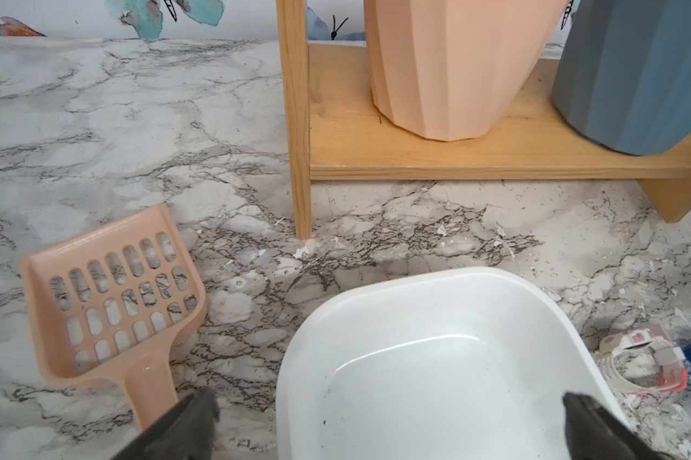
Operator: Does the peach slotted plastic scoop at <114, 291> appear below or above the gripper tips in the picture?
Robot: above
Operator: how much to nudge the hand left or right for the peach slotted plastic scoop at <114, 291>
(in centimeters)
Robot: left 18.4
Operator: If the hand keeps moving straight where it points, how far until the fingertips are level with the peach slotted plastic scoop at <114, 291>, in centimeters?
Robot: 13.4
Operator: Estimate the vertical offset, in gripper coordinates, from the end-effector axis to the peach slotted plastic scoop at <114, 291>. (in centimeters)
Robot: down 7.4
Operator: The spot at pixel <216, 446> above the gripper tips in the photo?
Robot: no
